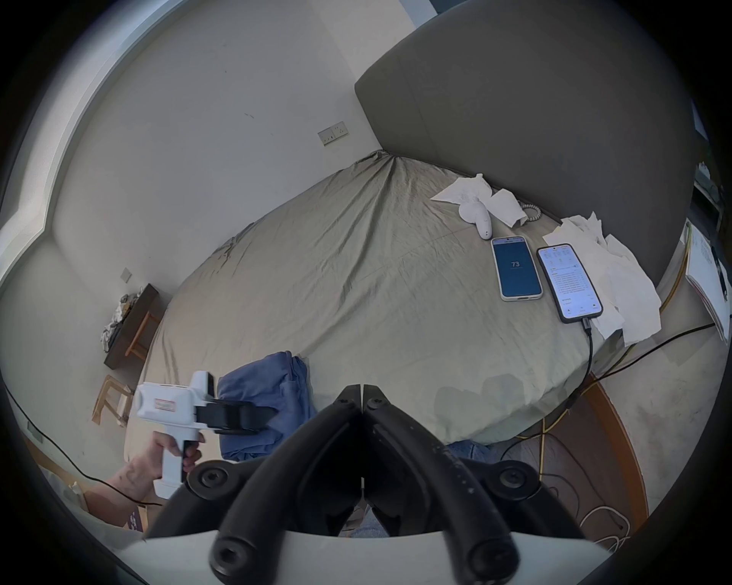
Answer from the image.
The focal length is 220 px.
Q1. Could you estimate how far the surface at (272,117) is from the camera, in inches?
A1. Approximately 37.3in

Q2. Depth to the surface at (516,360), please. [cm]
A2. Approximately 23.7cm

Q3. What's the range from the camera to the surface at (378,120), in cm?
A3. Approximately 93.0cm

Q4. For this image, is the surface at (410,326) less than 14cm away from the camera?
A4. No

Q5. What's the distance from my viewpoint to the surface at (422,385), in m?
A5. Approximately 0.275m

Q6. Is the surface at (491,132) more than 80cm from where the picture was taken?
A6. No

